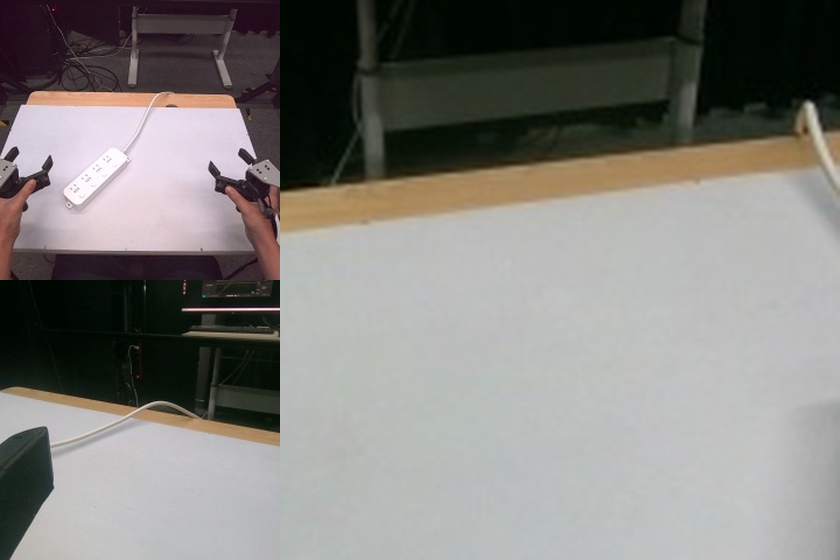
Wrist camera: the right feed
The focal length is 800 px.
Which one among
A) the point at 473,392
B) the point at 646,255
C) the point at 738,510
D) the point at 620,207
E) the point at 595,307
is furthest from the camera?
the point at 620,207

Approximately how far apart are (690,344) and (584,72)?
5.493ft

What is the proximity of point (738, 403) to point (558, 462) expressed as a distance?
0.259 feet

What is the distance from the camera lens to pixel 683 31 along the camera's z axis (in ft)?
6.422

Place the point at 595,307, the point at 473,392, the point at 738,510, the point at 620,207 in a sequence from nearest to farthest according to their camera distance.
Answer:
the point at 738,510, the point at 473,392, the point at 595,307, the point at 620,207

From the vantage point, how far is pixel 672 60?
199.6cm

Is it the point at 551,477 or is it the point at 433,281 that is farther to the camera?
the point at 433,281

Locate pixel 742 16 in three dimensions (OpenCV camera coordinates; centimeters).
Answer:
(53.9, -79.2, 247.2)

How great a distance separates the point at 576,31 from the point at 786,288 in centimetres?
209.9

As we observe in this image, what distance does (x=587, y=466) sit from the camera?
283 millimetres

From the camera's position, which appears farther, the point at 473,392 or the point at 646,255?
the point at 646,255

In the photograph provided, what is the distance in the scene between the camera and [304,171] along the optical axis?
6.814 feet

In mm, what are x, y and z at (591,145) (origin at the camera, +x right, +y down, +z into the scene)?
(83, -386, 2324)

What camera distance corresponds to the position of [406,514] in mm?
257

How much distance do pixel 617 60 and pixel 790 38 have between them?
846mm

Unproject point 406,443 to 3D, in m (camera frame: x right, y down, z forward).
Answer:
(-0.055, 0.059, 0.286)

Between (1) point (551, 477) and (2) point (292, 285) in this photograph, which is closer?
(1) point (551, 477)

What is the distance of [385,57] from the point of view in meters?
2.212

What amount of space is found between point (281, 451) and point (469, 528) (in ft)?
0.248

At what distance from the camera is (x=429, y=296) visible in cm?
37.6

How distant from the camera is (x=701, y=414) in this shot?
31.2 centimetres

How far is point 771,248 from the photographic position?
0.433 meters

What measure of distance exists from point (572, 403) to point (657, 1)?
2.271m
